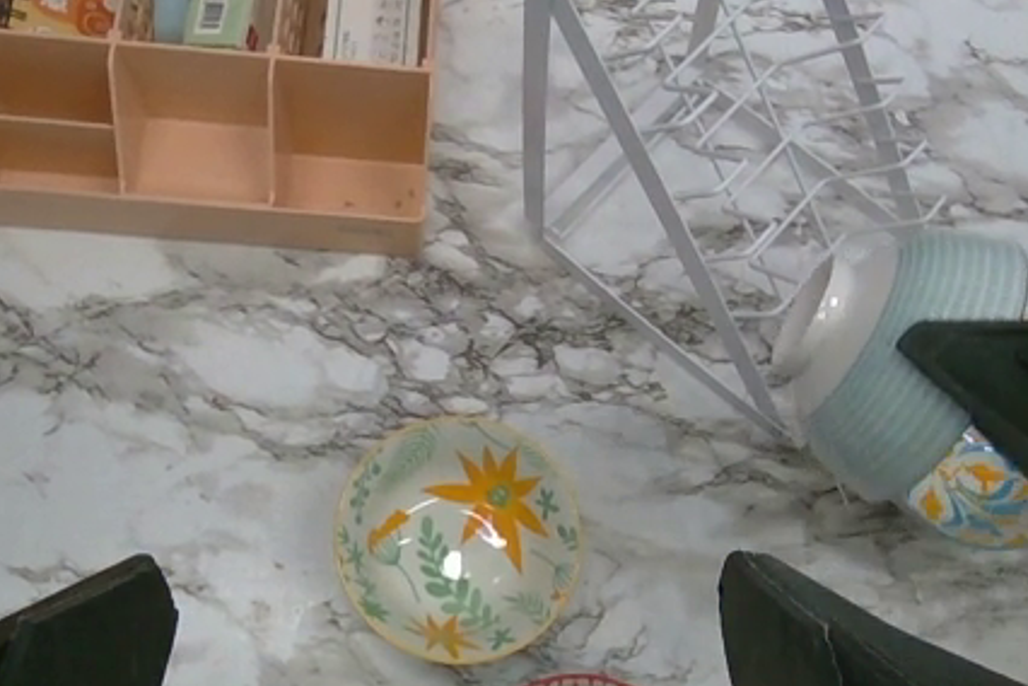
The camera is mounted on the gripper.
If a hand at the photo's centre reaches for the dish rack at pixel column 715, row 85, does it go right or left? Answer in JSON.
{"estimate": "right"}
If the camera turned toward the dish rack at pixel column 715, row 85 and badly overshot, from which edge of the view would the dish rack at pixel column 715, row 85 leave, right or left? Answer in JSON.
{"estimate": "left"}
